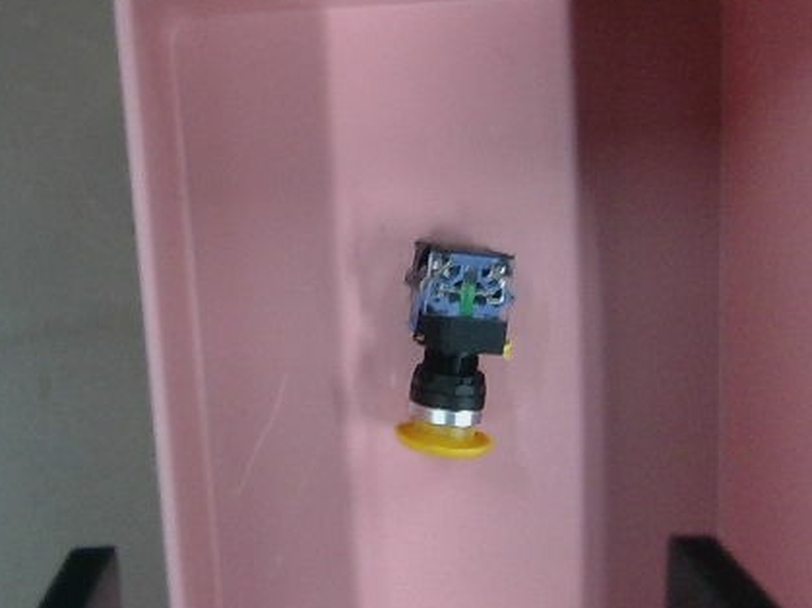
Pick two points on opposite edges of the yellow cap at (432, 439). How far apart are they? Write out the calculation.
True span ≈ 3.6 cm
Opposite edges: (397, 435), (491, 447)
Span in pixels = √((491 − 397)² + (447 − 435)²) = 95 px
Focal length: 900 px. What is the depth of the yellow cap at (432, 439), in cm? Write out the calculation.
Depth = focal length × true span ÷ span in pixels = 900 × 3.6 ÷ 95 = 34.1 cm
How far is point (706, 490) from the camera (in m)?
0.388
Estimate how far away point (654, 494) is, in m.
0.385
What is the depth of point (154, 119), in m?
0.272
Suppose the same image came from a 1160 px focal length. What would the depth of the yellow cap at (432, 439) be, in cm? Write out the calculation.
Depth = focal length × true span ÷ span in pixels = 1160 × 3.6 ÷ 95 = 44.0 cm
